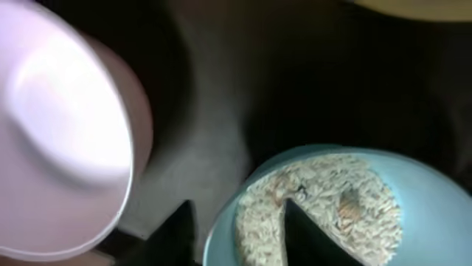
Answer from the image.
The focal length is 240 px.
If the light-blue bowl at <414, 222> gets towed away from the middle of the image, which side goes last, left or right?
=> left
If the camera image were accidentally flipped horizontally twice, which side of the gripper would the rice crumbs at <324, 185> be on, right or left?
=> right
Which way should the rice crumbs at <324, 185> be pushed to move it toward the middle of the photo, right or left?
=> left
